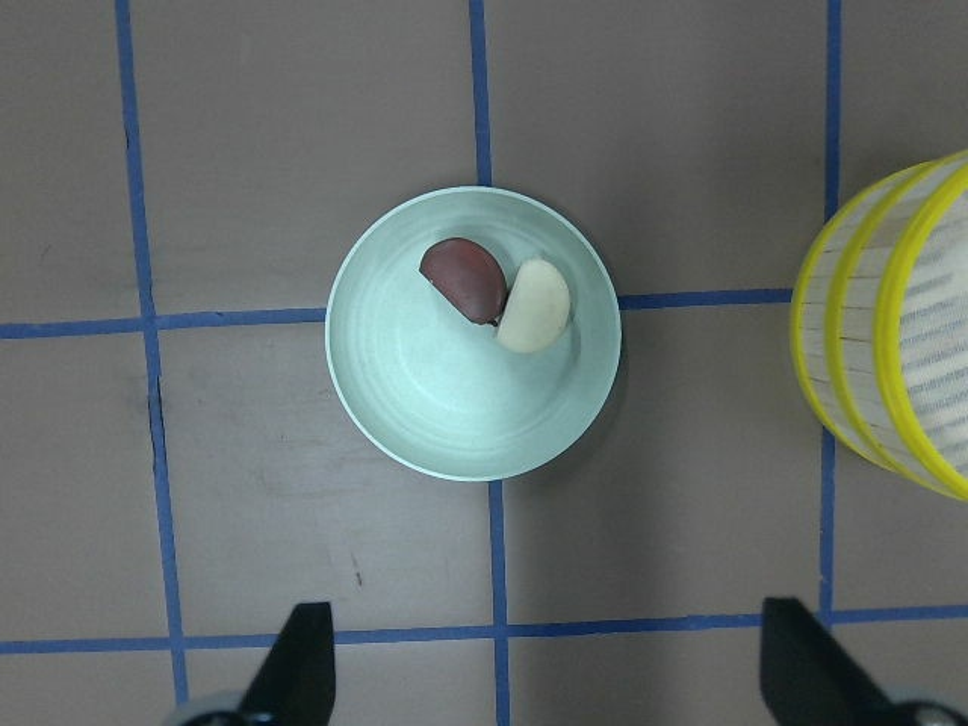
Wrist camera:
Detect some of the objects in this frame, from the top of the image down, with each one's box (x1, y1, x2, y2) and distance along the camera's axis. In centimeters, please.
1. yellow white mesh basket: [791, 153, 968, 499]; 38.1 cm
2. light green plate: [325, 186, 620, 481]; 49.9 cm
3. dark red toy food: [419, 237, 508, 325]; 45.0 cm
4. white toy food: [496, 259, 570, 354]; 45.6 cm

